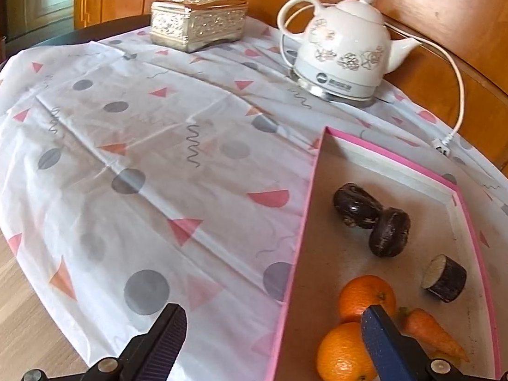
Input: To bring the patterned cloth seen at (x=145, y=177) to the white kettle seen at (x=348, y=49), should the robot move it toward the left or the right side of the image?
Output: right
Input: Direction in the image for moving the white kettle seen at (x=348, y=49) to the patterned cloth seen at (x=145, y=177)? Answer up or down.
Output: down
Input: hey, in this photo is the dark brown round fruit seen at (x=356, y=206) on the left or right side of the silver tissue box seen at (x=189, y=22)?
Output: right
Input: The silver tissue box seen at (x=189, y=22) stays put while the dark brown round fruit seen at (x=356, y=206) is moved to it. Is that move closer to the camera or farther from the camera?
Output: farther
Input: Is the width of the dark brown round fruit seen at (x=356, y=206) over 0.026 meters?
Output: yep
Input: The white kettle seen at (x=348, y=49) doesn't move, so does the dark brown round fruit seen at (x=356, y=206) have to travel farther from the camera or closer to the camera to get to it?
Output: farther
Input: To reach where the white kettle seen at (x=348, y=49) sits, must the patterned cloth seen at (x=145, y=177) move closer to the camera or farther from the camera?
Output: farther
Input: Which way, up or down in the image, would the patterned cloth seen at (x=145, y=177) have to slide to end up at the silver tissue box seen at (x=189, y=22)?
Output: up
